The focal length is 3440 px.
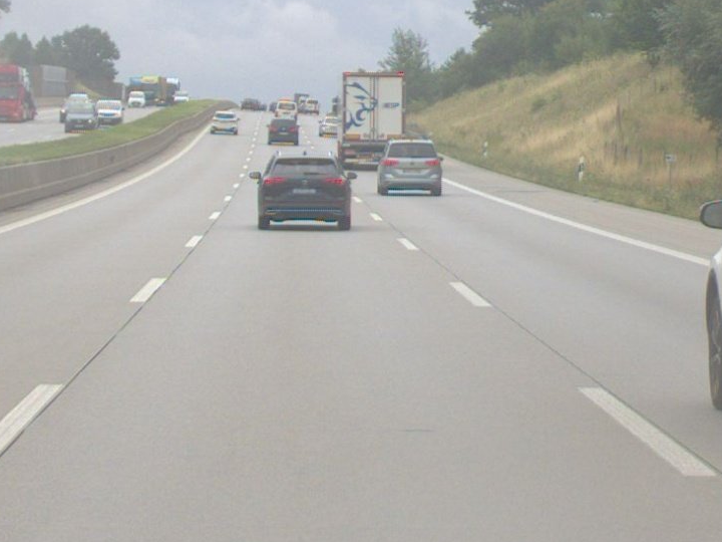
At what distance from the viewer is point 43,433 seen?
18423 millimetres

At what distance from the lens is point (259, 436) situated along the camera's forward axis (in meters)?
18.5

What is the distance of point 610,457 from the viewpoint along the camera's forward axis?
17.5 m

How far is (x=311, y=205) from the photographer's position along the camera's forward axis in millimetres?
60923

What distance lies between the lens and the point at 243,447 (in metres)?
18.0

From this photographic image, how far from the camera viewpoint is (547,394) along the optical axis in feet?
71.8

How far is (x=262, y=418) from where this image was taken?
19587mm

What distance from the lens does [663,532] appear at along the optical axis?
1395 centimetres

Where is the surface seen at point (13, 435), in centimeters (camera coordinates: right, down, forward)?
(-185, 87, 1835)

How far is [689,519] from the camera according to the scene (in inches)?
572
